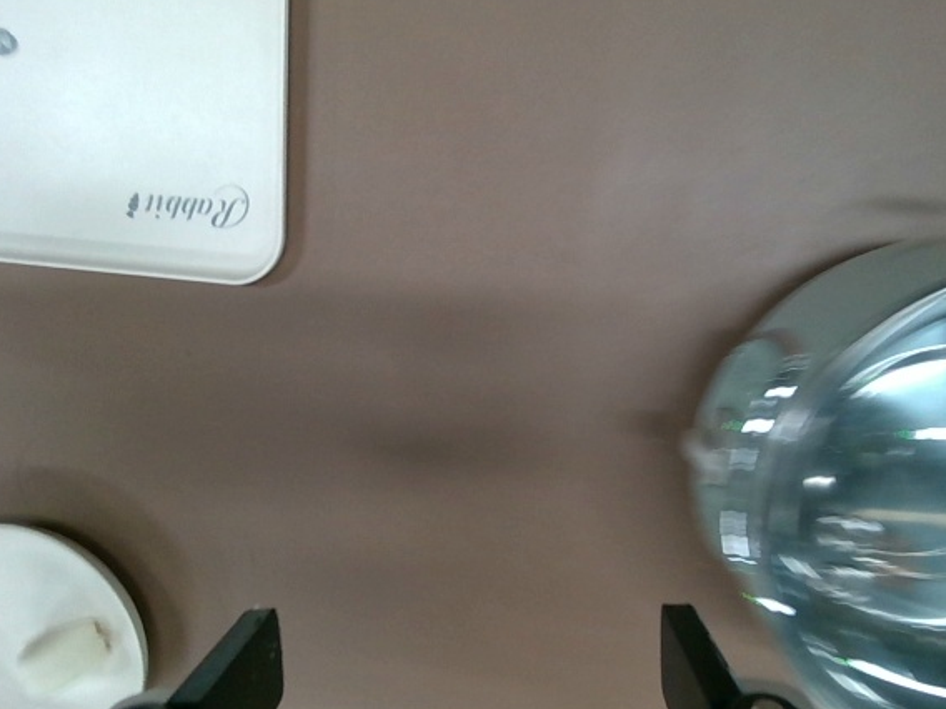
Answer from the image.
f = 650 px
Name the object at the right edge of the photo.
A shiny, rounded, see-through or silvery object

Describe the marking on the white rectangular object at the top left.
The word "Rabbit" in ornate dark lettering, upside down

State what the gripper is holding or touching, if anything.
The gripper isn't holding anything between its fingers.

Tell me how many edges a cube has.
A cube has 12 edges.

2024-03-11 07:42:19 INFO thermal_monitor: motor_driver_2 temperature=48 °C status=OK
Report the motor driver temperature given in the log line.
48 °C

Say whether the point at column 112, row 588 is less than 9 inches from the pincer tips. Return JSON.
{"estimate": false}

